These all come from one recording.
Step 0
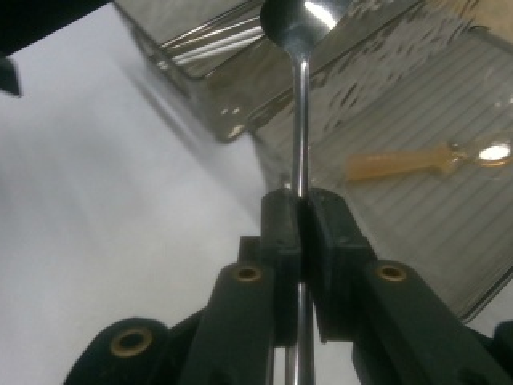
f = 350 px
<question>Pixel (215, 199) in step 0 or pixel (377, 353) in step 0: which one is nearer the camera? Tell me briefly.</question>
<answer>It looks like pixel (377, 353) in step 0 is nearer.</answer>
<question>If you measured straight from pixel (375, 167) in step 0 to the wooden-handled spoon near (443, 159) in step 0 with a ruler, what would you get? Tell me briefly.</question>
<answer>Around 5.0 centimeters, point to point.</answer>
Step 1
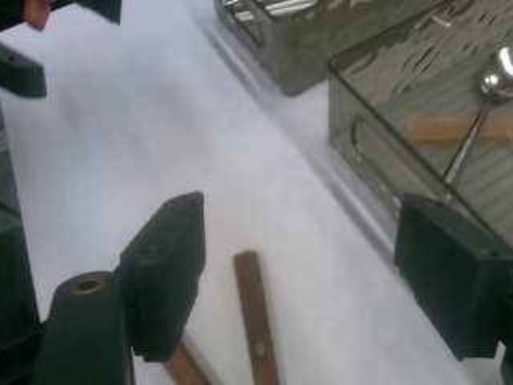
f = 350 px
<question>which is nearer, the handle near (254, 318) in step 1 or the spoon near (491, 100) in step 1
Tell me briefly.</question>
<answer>The handle sits closer.</answer>
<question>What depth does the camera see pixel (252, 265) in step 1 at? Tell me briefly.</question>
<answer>The camera is 22.7 centimeters from pixel (252, 265) in step 1.</answer>
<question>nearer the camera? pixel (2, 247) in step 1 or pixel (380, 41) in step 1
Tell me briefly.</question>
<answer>Looks like pixel (380, 41) in step 1.</answer>
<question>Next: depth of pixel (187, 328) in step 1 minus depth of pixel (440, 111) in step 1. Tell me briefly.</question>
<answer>Roughly -4.5 centimeters.</answer>
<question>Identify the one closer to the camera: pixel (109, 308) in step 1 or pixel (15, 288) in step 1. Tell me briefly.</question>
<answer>The nearer one is pixel (109, 308) in step 1.</answer>
